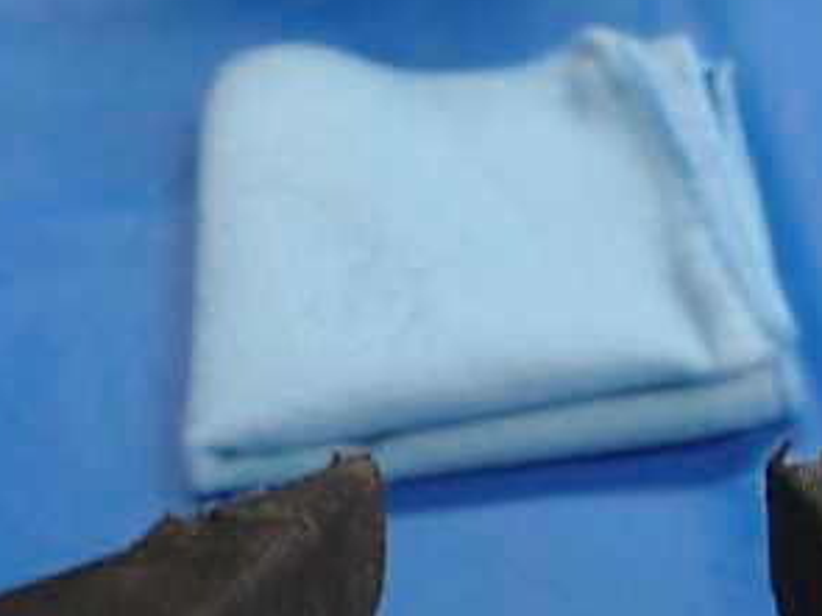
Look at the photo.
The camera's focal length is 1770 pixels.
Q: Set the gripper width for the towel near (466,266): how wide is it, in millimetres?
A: approx. 148 millimetres
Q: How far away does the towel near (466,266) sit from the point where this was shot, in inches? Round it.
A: approx. 17 inches
